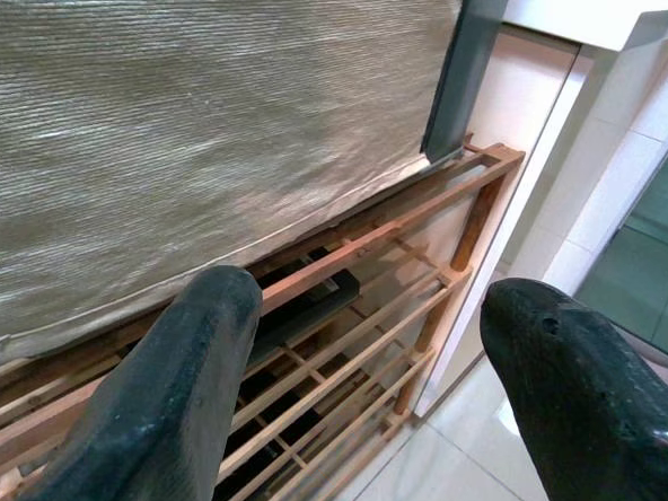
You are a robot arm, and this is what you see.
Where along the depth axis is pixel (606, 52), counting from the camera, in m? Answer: Approx. 0.460 metres
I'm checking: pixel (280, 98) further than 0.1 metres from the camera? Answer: Yes
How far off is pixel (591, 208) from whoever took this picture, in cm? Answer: Approx. 101.7 centimetres
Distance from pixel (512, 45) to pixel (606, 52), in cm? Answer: Approx. 9.8 centimetres
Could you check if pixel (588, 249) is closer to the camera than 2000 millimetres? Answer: Yes
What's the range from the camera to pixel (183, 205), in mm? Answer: Approx. 218 millimetres
